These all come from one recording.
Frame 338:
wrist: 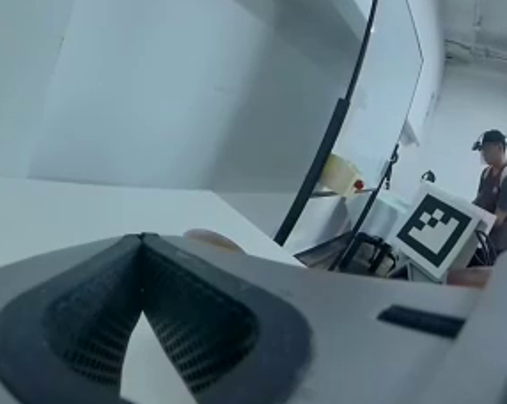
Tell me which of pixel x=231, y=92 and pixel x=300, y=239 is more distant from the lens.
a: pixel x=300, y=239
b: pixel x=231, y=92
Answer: a
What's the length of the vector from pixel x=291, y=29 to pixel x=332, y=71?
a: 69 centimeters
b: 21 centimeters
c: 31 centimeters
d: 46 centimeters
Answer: d
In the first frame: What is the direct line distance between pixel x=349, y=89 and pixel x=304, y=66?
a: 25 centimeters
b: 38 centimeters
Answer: b
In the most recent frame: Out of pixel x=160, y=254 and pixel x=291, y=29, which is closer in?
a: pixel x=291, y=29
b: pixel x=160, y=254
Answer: b
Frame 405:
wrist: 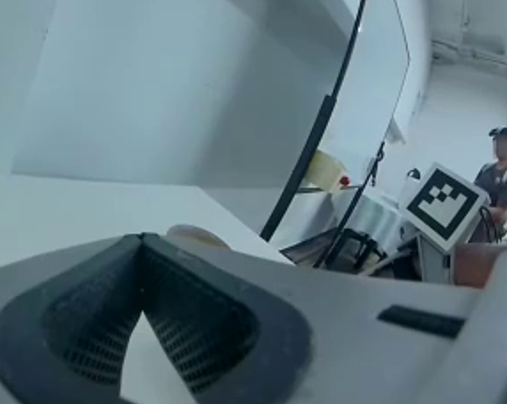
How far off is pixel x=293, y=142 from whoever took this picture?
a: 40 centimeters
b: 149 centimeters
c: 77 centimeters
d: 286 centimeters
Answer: b
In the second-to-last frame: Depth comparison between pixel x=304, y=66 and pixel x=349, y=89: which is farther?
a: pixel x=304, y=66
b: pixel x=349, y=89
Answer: a
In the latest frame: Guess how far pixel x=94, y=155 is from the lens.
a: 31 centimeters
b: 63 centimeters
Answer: b
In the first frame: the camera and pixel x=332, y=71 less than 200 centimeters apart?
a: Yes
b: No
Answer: a
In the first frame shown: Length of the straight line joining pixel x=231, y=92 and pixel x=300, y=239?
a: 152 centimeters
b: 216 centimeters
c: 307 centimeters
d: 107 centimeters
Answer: a
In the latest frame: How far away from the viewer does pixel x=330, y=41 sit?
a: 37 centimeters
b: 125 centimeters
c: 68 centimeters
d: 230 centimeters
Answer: b
